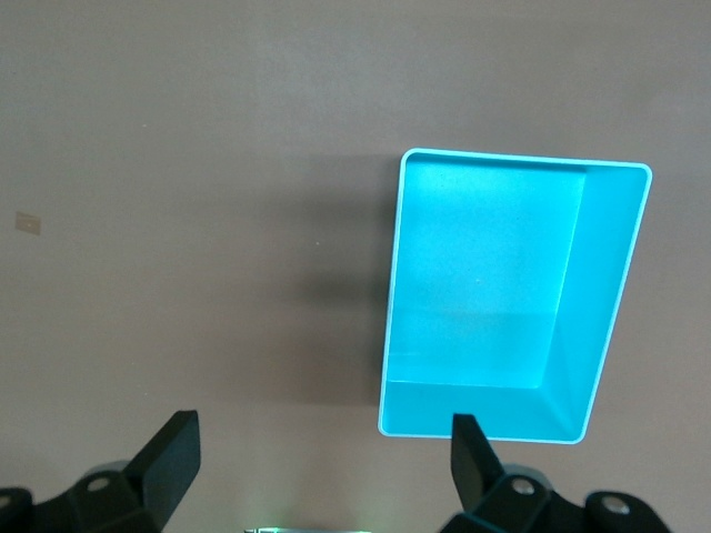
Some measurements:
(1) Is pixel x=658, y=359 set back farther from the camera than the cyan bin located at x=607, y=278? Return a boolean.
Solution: true
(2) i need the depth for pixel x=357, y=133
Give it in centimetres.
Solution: 48.9 centimetres
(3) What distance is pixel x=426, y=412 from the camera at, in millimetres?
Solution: 528 millimetres
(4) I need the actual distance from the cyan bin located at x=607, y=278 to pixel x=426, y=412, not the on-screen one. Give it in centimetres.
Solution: 25.8 centimetres
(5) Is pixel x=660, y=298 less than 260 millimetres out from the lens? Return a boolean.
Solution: false
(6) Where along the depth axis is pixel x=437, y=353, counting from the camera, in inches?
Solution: 22.5 inches
